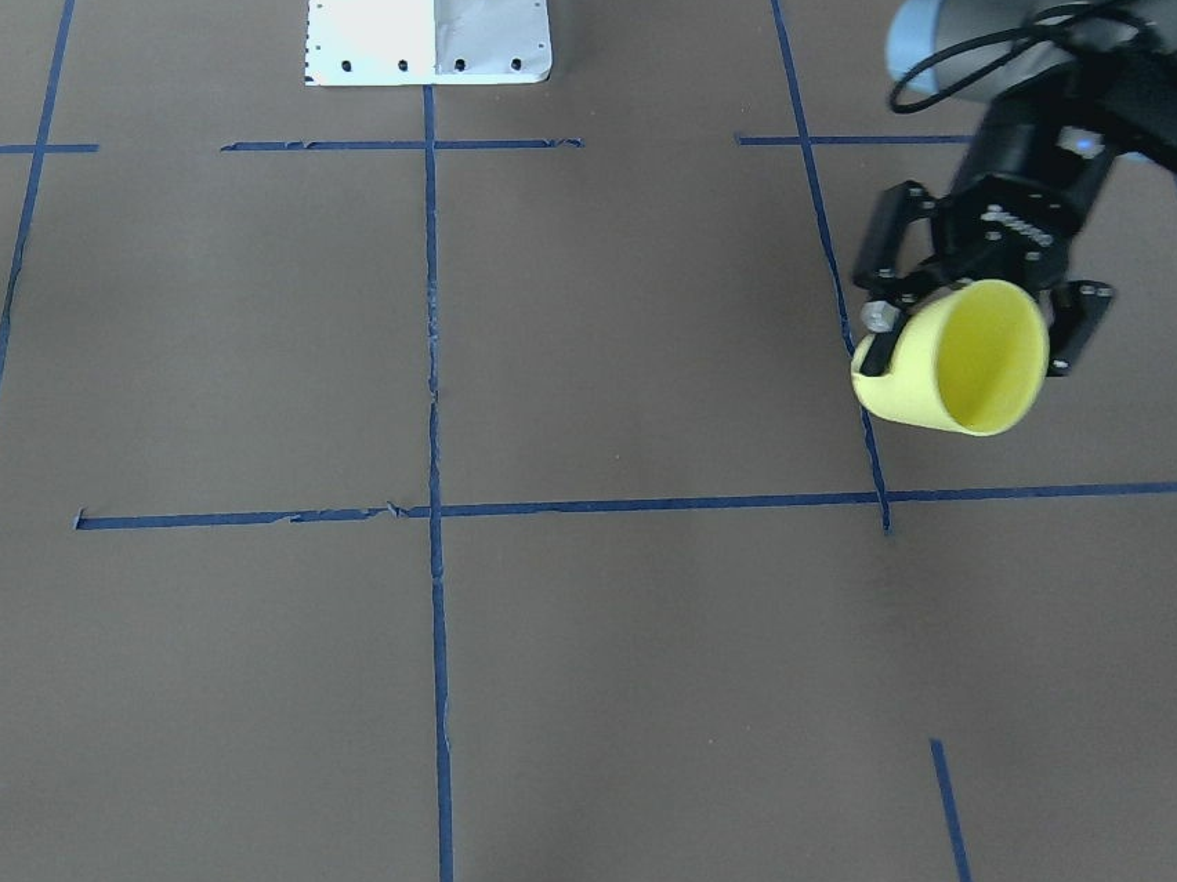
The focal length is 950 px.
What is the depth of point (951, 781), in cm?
75.9
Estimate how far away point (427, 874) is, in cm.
71.9
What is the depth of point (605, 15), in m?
1.080
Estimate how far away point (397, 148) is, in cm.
99.1
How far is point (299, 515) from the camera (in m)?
0.825
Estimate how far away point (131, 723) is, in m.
0.753
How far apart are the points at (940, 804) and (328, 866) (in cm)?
47.9
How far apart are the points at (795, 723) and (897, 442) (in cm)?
27.9
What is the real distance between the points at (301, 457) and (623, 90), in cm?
53.0
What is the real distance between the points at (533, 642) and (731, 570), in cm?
18.3
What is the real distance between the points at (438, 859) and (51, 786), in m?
0.302
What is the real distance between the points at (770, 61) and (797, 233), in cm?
22.9
